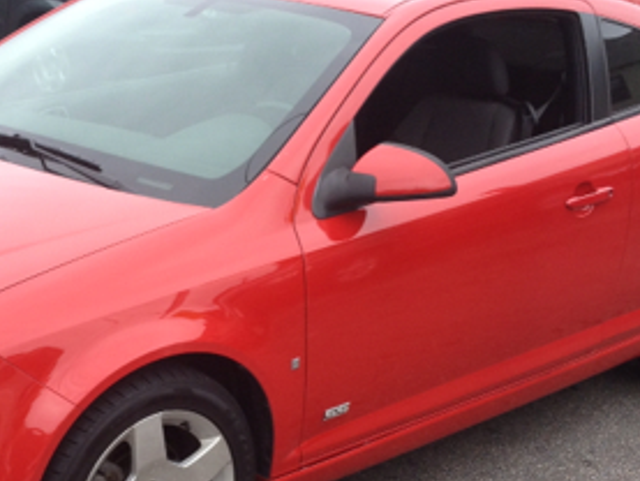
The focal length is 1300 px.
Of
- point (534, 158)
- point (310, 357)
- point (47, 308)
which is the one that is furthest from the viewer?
point (534, 158)

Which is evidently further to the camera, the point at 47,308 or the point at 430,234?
the point at 430,234

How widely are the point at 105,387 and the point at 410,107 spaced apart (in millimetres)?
1598

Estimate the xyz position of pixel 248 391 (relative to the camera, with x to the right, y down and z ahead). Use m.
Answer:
(-0.17, 0.37, 3.14)

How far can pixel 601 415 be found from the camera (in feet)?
15.3

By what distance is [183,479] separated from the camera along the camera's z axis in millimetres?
2983

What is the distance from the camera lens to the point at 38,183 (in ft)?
10.5

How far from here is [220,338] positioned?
116 inches

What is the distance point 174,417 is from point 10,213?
0.61m

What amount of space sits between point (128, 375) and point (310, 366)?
60cm

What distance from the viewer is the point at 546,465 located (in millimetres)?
4180

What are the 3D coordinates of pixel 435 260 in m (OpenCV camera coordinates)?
(0.31, 0.05, 3.55)

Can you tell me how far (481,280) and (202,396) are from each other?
1.09 m

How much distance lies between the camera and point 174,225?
3.03 meters

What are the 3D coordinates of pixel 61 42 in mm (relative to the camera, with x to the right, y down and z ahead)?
(-813, -622, 4068)

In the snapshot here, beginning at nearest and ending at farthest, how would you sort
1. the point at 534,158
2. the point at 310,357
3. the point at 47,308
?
the point at 47,308
the point at 310,357
the point at 534,158

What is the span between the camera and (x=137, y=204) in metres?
3.11

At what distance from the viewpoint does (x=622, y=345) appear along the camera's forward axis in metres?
4.42

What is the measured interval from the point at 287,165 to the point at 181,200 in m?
0.30

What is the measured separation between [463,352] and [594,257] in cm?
64

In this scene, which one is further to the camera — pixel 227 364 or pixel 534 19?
pixel 534 19

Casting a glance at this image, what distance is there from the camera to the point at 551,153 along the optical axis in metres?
4.01

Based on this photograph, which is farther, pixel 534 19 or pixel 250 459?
pixel 534 19
